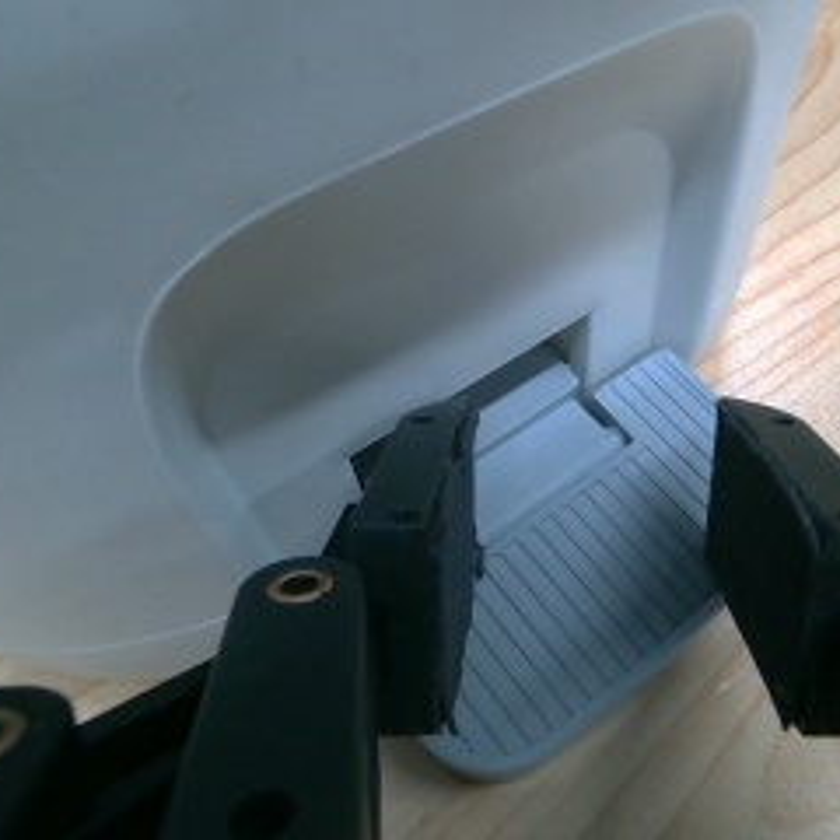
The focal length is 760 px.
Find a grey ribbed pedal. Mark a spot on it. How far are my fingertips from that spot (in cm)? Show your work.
Where the fingertips would meet: at (586, 470), depth ~ 11.4 cm
Grey ribbed pedal: at (596, 593), depth ~ 9.7 cm
Forward = object depth - fingertip depth = 9.7 - 11.4 = -1.7 cm
Right of the fingertips ~ 0.0 cm
Down from the fingertips ~ 1.5 cm
Distance = sqrt(forward**2 + right**2 + down**2) = sqrt((-1.7)**2 + 0.0**2 + 1.5**2) = 2.3 cm
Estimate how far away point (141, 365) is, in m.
0.06
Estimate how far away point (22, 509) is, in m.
0.07
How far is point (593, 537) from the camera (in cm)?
10.1
